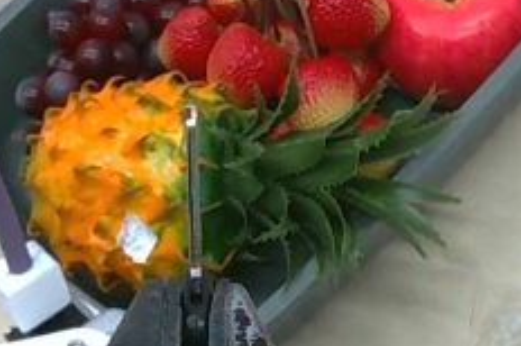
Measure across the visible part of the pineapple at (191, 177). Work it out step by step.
Actual size: about 15.4 cm
Edges: (28, 189), (382, 165)
Size in pixels = sqrt((382 - 28)^2 + (189 - 165)^2) = 355 px
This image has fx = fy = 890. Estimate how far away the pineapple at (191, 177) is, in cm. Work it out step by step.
Depth = focal length * actual size / size in pixels = 890 * 15.4 / 355 = 38.6 cm
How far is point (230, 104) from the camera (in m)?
0.406
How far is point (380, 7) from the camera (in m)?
0.392
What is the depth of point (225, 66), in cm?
41.4
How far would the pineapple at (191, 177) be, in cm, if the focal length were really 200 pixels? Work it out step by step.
Depth = focal length * actual size / size in pixels = 200 * 15.4 / 355 = 8.7 cm
